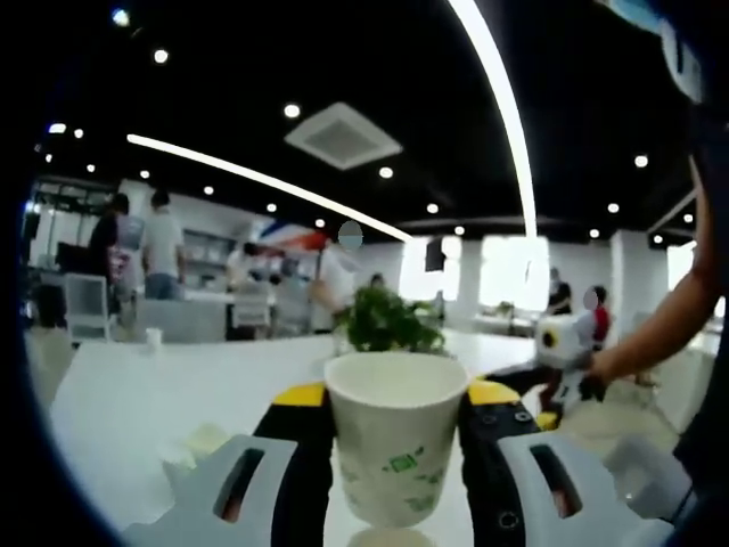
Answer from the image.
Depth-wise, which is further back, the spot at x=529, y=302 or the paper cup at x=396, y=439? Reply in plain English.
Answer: Looks like the spot at x=529, y=302.
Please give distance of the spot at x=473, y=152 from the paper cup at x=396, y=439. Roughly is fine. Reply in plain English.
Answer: They're about 3.3 m apart.
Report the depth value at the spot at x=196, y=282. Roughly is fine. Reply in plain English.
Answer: About 3.6 m from the camera.
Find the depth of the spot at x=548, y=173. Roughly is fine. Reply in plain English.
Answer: 2.7 m.
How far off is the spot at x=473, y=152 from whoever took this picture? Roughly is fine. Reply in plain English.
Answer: The camera is 2.7 m from the spot at x=473, y=152.
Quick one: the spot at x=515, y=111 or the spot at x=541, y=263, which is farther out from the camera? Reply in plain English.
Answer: That would be the spot at x=541, y=263.
